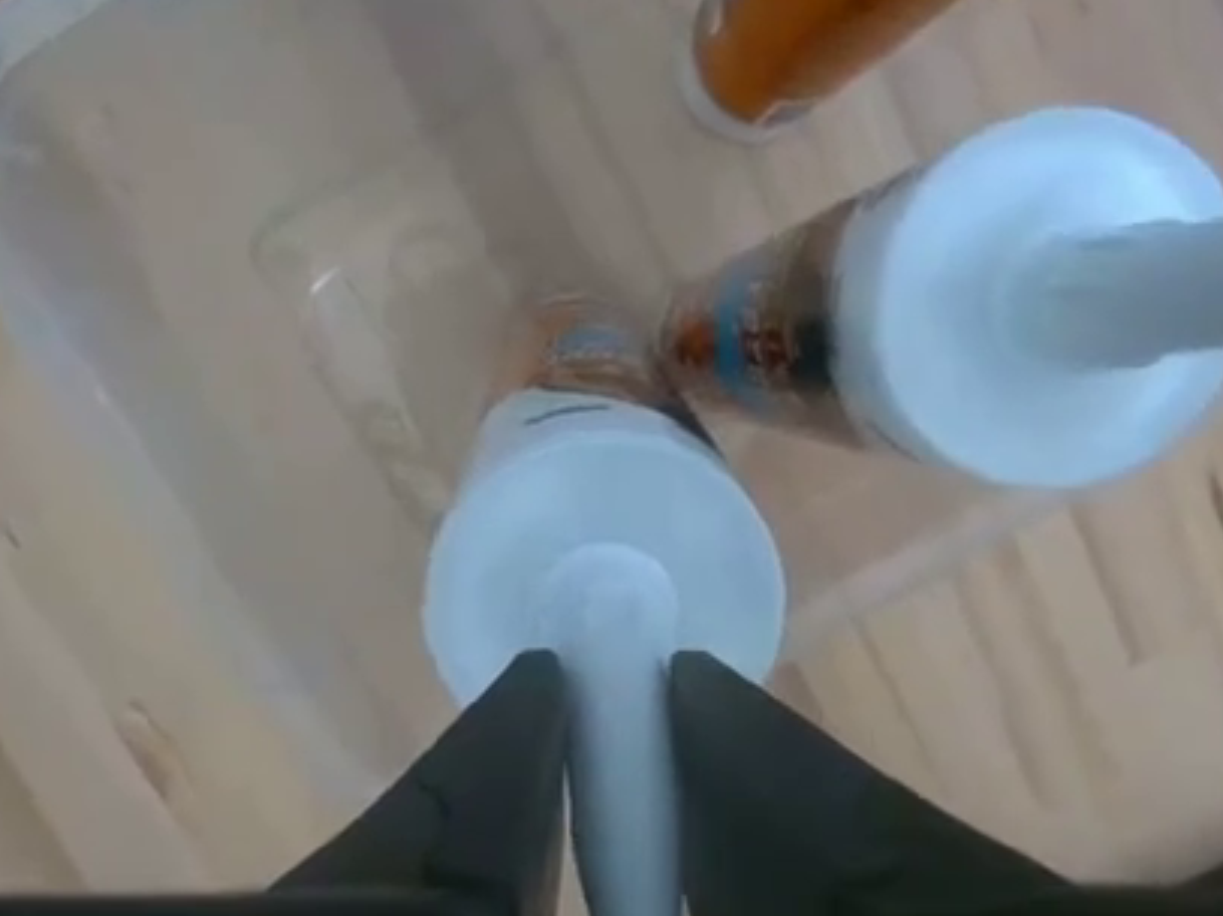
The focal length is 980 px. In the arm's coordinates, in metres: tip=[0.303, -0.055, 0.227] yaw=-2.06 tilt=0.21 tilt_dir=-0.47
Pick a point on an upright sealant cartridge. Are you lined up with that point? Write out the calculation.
Upright sealant cartridge: pixel (600, 592)
Where the gripper would land: (619, 689)
Gap right in the picture ≈ -0.002 m
Gap up in the picture ≈ 0.009 m
Picture right, in the arm's axes = (cos(yaw), sin(yaw)) = (cos(-2.06), sin(-2.06)) = (-0.470, -0.883)
Picture up, in the arm's axes = (-sin(yaw), cos(yaw)) = (0.883, -0.470)
Move = gap right × picture right + gap up × picture up = -0.002 × (-0.470, -0.883) + 0.009 × (0.883, -0.470) = (0.009, -0.002) m
New position = tip + move = (0.303, -0.055) + (0.009, -0.002) = (0.312, -0.057) m
Length of the move = √(0.009² + (-0.002)²) = 0.009 m
Lined up (within 0.02 m)? 0.009 < 0.02, so yes
